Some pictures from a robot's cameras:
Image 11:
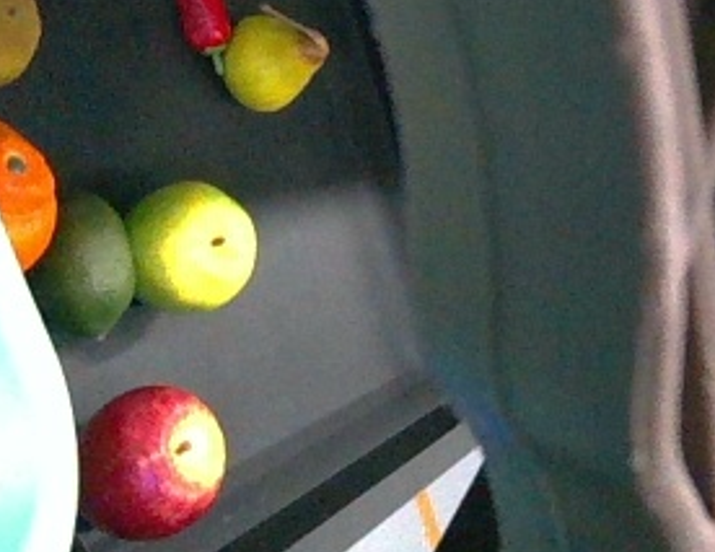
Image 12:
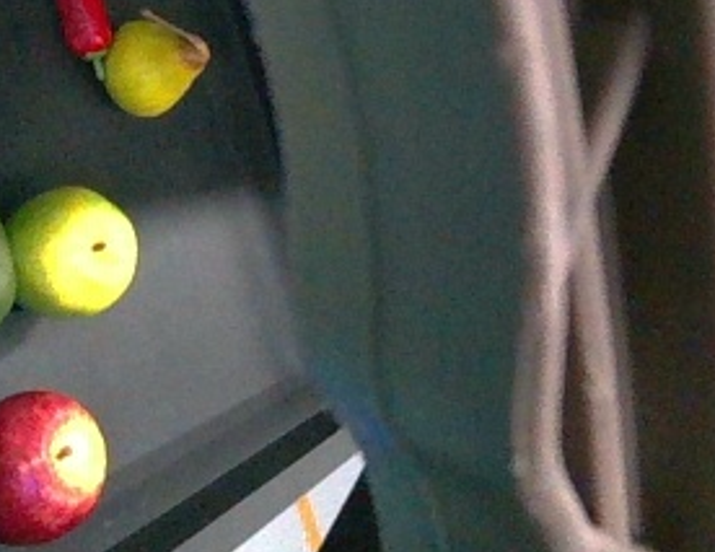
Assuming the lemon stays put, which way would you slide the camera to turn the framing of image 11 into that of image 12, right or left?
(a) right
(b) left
a
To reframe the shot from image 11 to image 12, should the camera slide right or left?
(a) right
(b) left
a
